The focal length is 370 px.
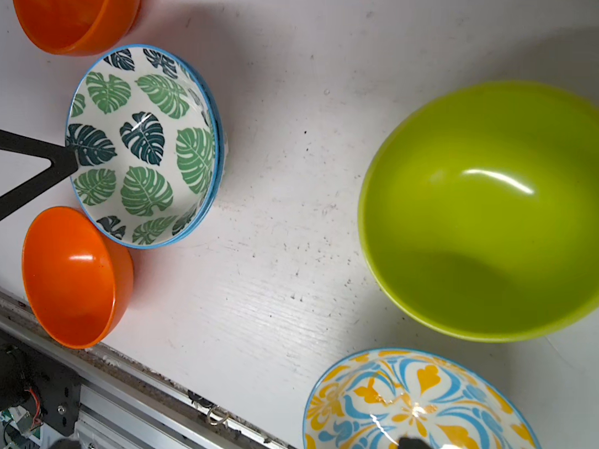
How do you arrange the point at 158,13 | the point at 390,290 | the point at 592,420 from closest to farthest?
the point at 390,290 → the point at 592,420 → the point at 158,13

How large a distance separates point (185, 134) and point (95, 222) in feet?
0.290

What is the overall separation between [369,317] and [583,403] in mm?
120

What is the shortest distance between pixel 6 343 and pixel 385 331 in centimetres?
40.3

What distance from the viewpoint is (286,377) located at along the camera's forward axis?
28.4 cm

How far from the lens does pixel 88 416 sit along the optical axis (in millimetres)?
351

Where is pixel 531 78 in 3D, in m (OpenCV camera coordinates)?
(0.121, -0.072, 0.229)

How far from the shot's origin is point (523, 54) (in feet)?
0.754

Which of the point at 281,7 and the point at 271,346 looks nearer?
the point at 281,7

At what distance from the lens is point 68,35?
272 millimetres

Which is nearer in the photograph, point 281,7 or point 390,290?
point 390,290

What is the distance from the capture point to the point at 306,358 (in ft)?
0.915

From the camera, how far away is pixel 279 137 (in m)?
0.271

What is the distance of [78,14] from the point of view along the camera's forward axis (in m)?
0.284

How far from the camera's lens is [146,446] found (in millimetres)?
334

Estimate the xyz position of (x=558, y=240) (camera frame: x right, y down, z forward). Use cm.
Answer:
(12.6, 0.8, 21.0)

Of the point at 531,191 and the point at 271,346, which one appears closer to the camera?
the point at 531,191

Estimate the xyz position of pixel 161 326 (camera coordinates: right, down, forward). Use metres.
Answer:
(-0.125, 0.086, 0.315)

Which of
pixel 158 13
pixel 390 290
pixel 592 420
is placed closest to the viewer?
pixel 390 290

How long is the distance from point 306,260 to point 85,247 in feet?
0.650

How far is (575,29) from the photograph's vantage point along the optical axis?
0.732 feet

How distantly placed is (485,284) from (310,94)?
15.3 centimetres

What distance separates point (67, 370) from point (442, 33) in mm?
418
